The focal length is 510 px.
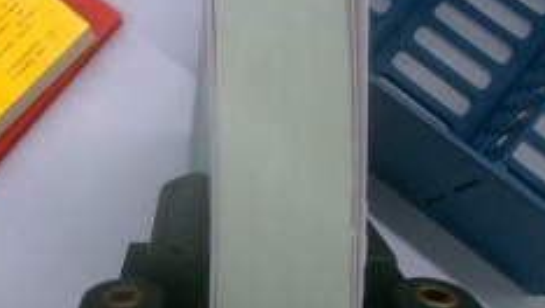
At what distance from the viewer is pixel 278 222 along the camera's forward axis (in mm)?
69

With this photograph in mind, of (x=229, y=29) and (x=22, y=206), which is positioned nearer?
(x=229, y=29)

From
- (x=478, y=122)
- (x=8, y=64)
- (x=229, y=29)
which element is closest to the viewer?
(x=229, y=29)

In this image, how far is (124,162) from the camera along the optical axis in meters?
0.312

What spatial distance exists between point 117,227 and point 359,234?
25.6 centimetres

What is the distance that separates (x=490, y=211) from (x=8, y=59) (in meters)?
0.284

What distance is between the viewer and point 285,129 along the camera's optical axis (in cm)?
7.0

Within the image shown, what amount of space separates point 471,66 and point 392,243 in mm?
130

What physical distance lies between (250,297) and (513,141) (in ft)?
0.716

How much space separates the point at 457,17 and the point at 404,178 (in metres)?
0.128

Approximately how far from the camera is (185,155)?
31.8 centimetres

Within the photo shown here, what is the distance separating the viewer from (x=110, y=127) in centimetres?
31.6

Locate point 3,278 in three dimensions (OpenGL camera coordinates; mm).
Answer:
(-163, -76, -284)

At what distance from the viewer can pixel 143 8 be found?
0.340 meters

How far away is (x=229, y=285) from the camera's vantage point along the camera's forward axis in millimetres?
68

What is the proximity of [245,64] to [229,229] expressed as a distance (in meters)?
0.023

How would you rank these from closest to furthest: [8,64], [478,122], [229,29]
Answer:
1. [229,29]
2. [8,64]
3. [478,122]

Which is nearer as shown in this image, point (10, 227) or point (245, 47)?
point (245, 47)

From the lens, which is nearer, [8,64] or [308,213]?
[308,213]

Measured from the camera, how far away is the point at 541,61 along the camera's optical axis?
33.1cm

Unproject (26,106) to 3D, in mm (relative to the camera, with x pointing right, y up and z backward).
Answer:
(-153, 30, -298)

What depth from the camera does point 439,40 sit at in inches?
14.10

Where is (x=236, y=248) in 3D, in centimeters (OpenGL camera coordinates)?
(-0.5, -1.3, -6.9)
